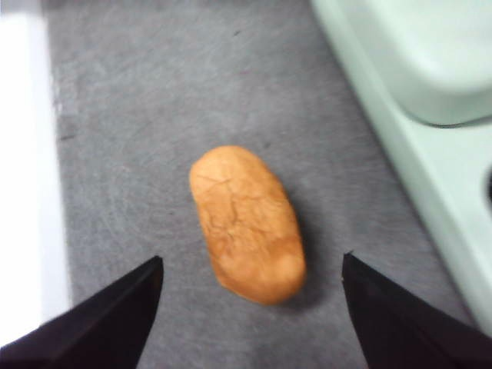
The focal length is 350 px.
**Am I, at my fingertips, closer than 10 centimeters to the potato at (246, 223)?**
Yes

